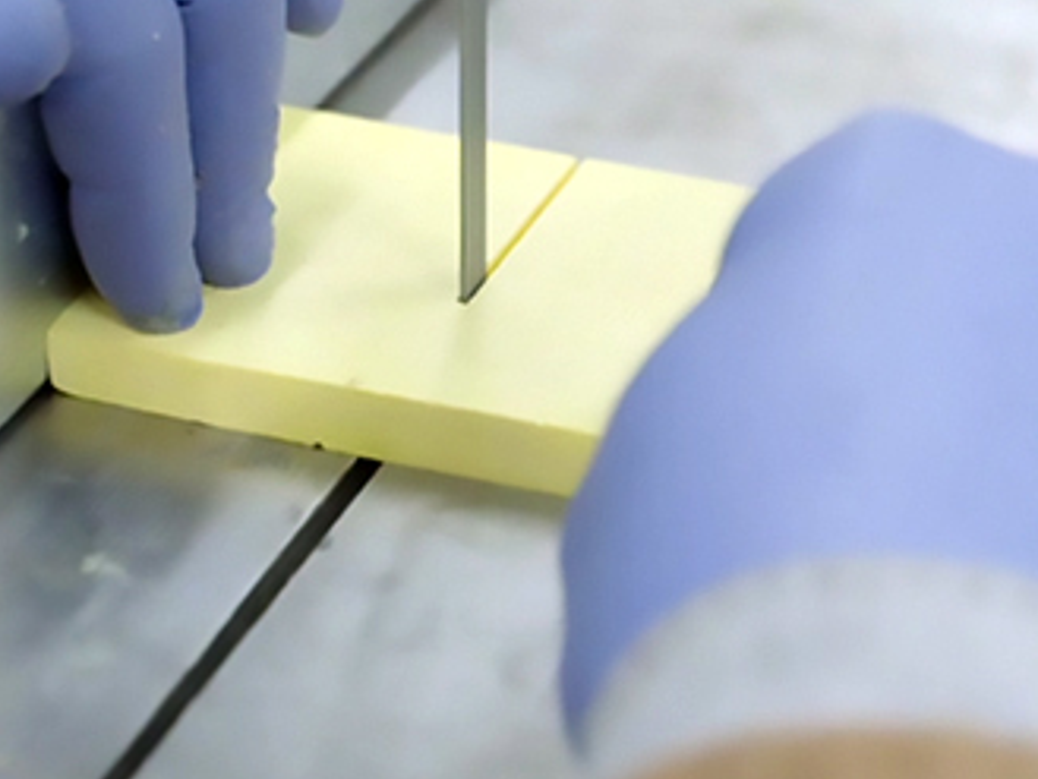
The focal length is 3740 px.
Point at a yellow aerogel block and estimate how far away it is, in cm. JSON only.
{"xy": [408, 323], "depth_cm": 63.6}
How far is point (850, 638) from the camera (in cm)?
45.4
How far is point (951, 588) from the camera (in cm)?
45.7
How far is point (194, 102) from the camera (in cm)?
64.1
